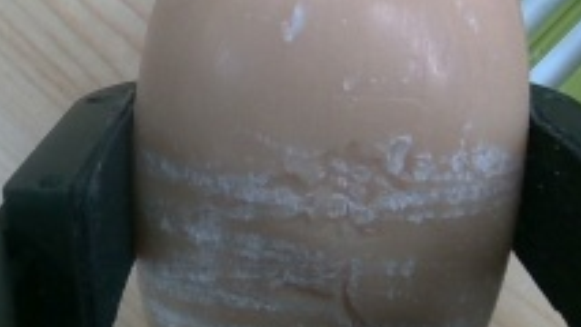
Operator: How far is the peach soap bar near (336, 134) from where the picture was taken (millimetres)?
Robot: 74 millimetres
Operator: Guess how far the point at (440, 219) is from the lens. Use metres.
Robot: 0.079 metres
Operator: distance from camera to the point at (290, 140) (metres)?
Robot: 0.075 metres
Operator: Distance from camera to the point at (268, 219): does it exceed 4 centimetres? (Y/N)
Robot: Y
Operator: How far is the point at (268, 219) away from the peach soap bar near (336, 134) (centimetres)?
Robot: 1.4 centimetres
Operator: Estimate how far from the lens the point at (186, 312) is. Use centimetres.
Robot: 8.7 centimetres
